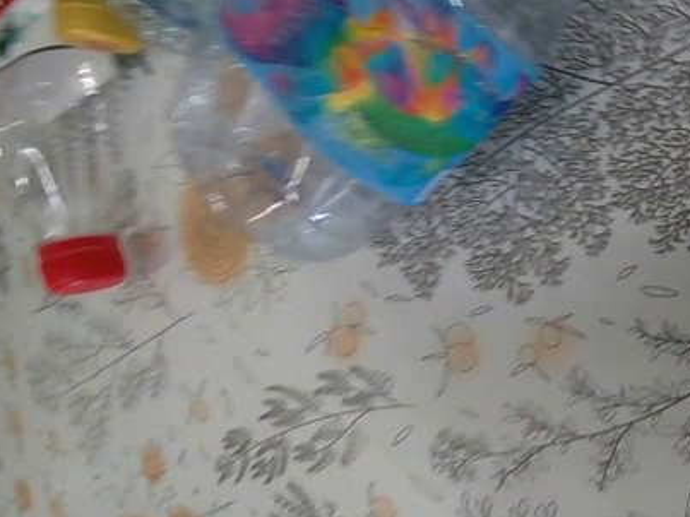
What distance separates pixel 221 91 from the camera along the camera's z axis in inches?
7.44

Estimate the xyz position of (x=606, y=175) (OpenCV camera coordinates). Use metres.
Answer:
(0.069, -0.022, 0.170)

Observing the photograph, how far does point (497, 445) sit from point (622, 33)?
0.120 m

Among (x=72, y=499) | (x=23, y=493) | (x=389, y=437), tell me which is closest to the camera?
(x=389, y=437)

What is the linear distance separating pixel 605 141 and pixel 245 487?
194 mm

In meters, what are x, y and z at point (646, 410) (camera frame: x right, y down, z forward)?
(0.079, 0.040, 0.165)

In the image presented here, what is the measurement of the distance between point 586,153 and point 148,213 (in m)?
0.197

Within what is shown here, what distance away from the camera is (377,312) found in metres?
0.223

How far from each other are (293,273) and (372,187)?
85mm

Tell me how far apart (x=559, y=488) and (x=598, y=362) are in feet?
0.131

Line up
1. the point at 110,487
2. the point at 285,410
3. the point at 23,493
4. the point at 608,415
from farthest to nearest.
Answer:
the point at 23,493 → the point at 110,487 → the point at 285,410 → the point at 608,415

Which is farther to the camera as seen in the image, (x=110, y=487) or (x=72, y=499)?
(x=72, y=499)

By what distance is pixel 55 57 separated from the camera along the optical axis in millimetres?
278

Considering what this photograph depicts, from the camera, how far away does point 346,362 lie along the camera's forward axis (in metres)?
0.233

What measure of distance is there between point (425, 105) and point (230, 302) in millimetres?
141

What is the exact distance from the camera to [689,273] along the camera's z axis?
6.18 inches

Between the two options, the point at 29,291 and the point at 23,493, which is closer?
the point at 29,291

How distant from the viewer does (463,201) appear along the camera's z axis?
0.199 meters

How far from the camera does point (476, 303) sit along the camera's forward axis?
19.8 centimetres

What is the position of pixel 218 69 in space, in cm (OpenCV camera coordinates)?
(-3.4, -5.1, 19.0)

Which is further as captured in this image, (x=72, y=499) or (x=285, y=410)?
(x=72, y=499)

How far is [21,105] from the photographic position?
0.293 meters

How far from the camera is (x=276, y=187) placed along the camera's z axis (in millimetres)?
182
